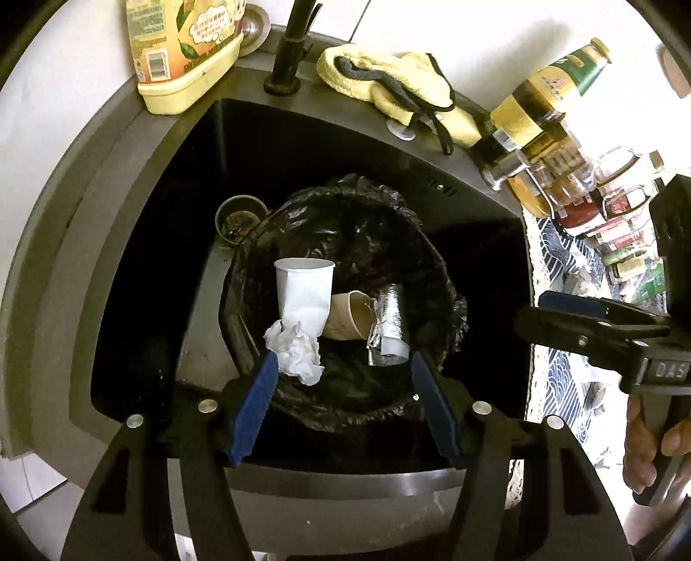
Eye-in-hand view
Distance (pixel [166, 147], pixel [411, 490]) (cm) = 35.7
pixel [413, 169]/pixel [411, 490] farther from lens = pixel [413, 169]
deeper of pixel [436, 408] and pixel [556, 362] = pixel [556, 362]
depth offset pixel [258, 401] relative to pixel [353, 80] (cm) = -14.0
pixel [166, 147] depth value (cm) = 16.9
